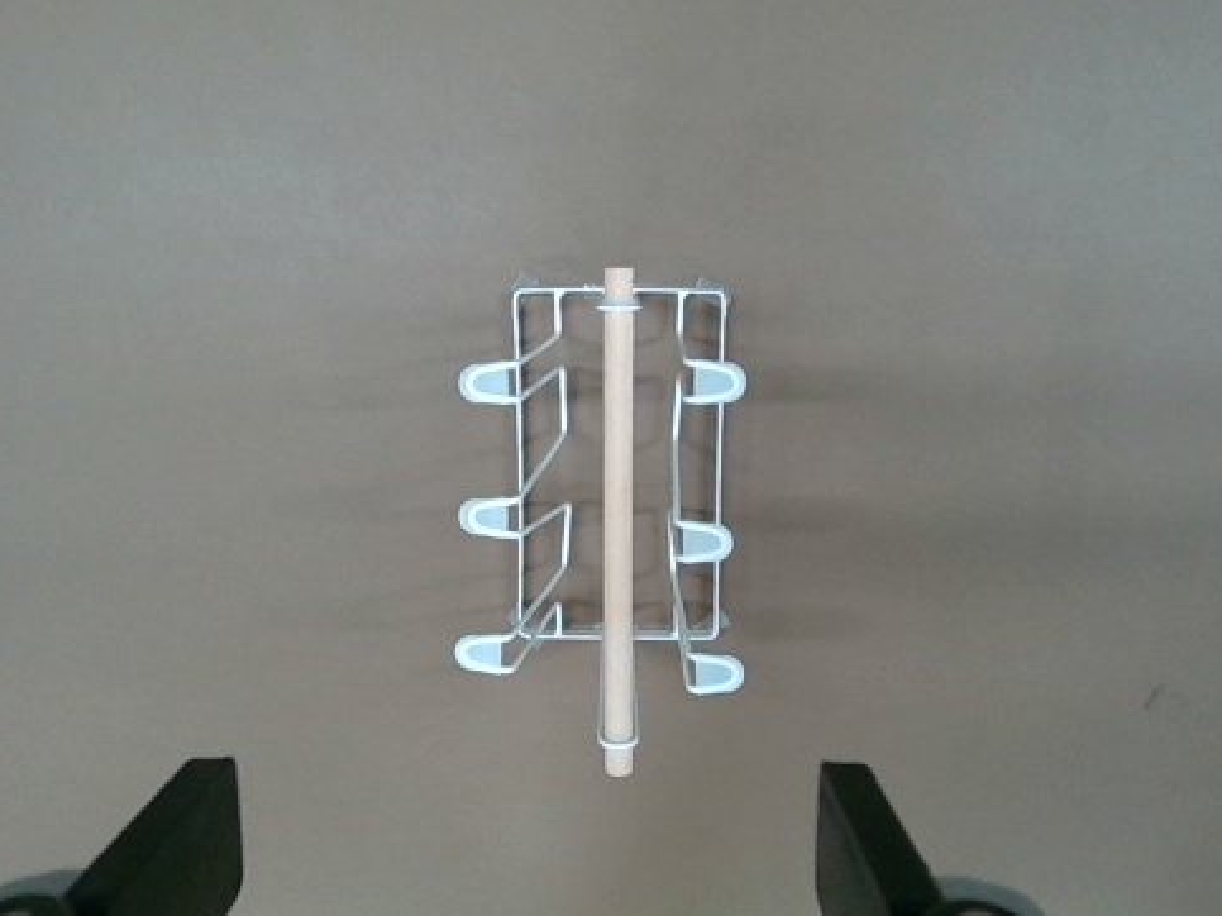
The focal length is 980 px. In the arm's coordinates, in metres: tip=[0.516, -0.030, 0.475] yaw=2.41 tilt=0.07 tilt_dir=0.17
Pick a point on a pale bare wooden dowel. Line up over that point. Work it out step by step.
Pale bare wooden dowel: at (618, 277)
Spot straight below the gripper: (606, 441)
Offset right in the picture ≈ 0.011 m
Offset up in the picture ≈ 0.100 m
Picture right, in the arm's axes = (cos(yaw), sin(yaw)) = (cos(2.41), sin(2.41)) = (-0.744, 0.668)
Picture up, in the arm's axes = (-sin(yaw), cos(yaw)) = (-0.668, -0.744)
Move = offset right × picture right + offset up × picture up = 0.011 × (-0.744, 0.668) + 0.100 × (-0.668, -0.744) = (-0.075, -0.067) m
Goal = tip + move = (0.516, -0.030) + (-0.075, -0.067) = (0.441, -0.097) m
Distance to move = √((-0.075)² + (-0.067)²) = 0.101 m
Lined up before the move (within 0.02 m)? 0.101 ≥ 0.02, so no
